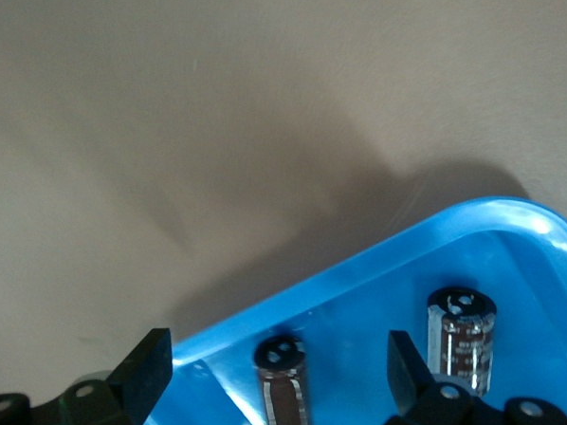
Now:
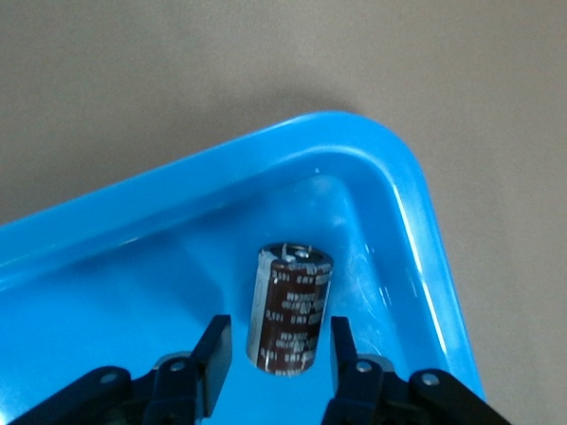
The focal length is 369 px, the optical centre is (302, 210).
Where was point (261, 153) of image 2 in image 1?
[427, 237]
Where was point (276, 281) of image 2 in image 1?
[448, 332]
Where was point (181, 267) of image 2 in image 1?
[362, 313]
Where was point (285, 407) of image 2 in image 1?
hidden
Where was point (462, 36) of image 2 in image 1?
out of view
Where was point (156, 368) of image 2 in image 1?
on the gripper
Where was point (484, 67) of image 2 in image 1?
out of view
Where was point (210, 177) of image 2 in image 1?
[386, 261]
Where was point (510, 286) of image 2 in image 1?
out of view
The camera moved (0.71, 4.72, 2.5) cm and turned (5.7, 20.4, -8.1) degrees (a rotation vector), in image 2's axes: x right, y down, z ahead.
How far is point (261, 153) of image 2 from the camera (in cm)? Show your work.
Same point in image 1: (427, 237)
Lens distortion: small
With the camera's turn undone = (427, 237) rotated by (-5.7, -20.4, 8.1) degrees = (285, 280)
Disparity in y = 280 - 153 = 127 px
Pixels from centre = 280 - 210 = 70 px
Depth = (focal length * move down - pixels from centre * move ahead) / disparity = (369 * 4.72 - 70 * 2.5) / 127 = (1741.68 - 175) / 127 = 1566.68 / 127 = 12.3 cm
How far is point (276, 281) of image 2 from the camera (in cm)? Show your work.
Same point in image 1: (448, 332)
Lens distortion: small
With the camera's turn undone = (448, 332) rotated by (-5.7, -20.4, 8.1) degrees = (292, 375)
Disparity in y = 375 - 281 = 94 px
Pixels from centre = 375 - 210 = 165 px
Depth = (focal length * move down - pixels from centre * move ahead) / disparity = (369 * 4.72 - 165 * 2.5) / 94 = (1741.68 - 412.5) / 94 = 1329.18 / 94 = 14.1 cm
